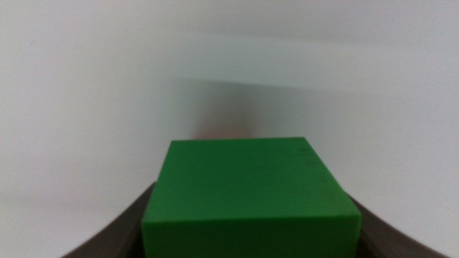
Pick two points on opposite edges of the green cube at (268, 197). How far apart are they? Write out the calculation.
Real span: about 5.9 cm
Edges: (150, 197), (349, 197)
Span in pixels = 349 - 150 = 199 px
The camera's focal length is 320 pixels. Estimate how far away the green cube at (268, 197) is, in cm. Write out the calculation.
Depth = focal length * real span / span in pixels = 320 * 5.9 / 199 = 9.5 cm
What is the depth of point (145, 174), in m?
0.233
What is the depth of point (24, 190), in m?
0.232
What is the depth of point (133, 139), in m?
0.229
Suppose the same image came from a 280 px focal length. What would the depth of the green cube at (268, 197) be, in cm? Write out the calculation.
Depth = focal length * real span / span in pixels = 280 * 5.9 / 199 = 8.3 cm
